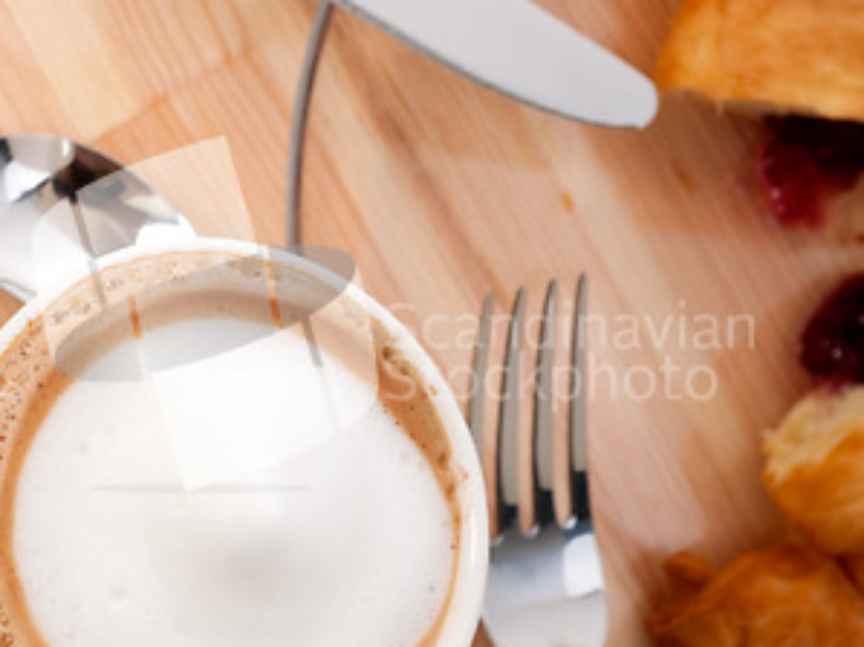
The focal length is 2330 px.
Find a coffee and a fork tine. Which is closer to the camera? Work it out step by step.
Coffee: at (206, 524), depth ~ 35.4 cm
Fork tine: at (579, 414), depth ~ 44.3 cm
Depths: 35.4 < 44.3
Answer: coffee
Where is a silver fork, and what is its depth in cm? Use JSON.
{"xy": [562, 605], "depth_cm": 44.3}
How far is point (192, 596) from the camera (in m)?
0.355
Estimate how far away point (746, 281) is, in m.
0.466
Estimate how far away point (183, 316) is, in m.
0.369
